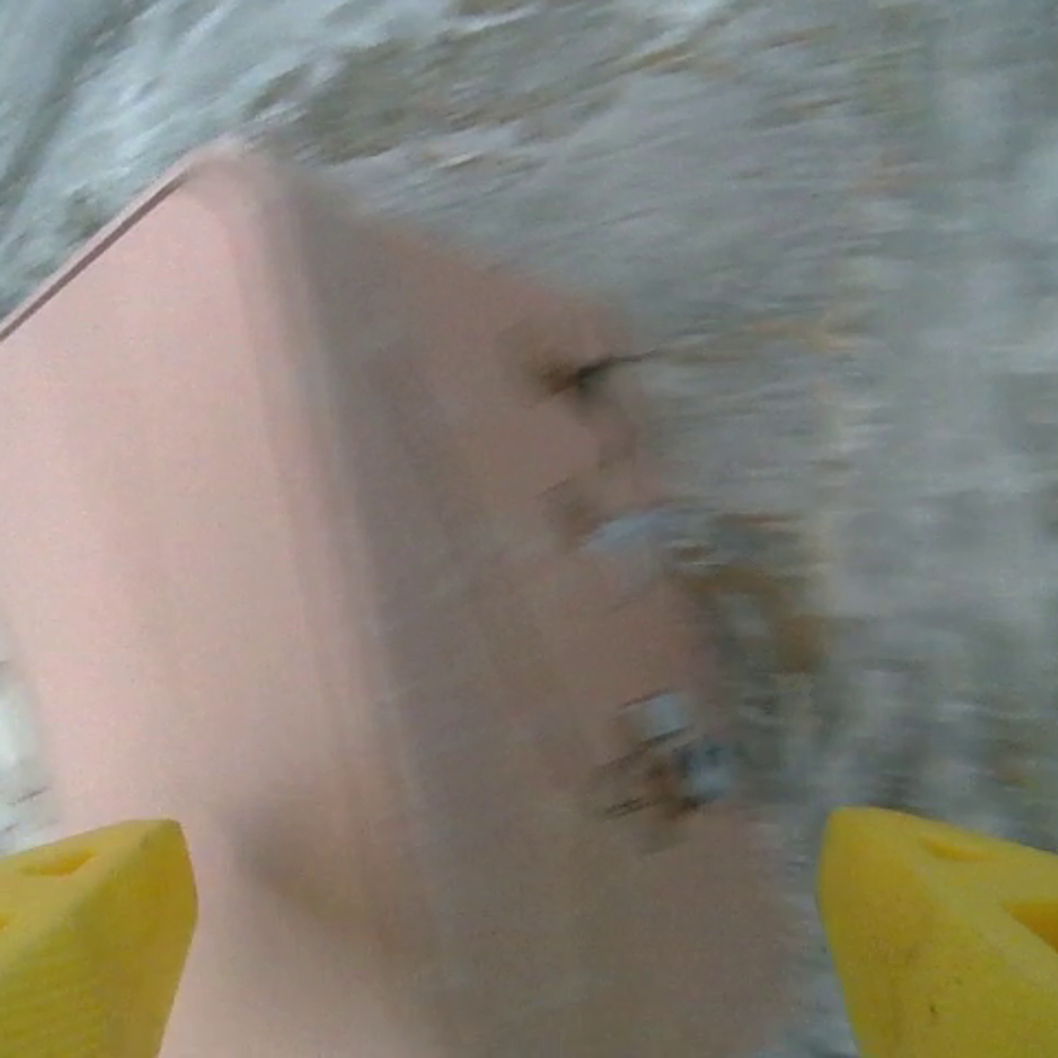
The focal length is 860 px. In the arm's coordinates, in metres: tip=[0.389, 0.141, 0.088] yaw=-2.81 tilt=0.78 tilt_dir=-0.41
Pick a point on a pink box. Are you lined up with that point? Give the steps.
Pink box: at (219, 556)
Spot straight below the gripper: (505, 855)
Gap right in the picture ≈ -0.029 m
Gap up in the picture ≈ 0.033 m
Picture right, in the arm's axes = (cos(yaw), sin(yaw)) = (cos(-2.81), sin(-2.81)) = (-0.946, -0.326)
Picture up, in the arm's axes = (-sin(yaw), cos(yaw)) = (0.326, -0.946)
Move = gap right × picture right + gap up × picture up = -0.029 × (-0.946, -0.326) + 0.033 × (0.326, -0.946) = (0.038, -0.022) m
Goal = tip + move = (0.389, 0.141) + (0.038, -0.022) = (0.427, 0.119) m
Distance to move = √(0.038² + (-0.022)²) = 0.044 m
Lined up (within 0.02 m)? 0.044 ≥ 0.02, so no
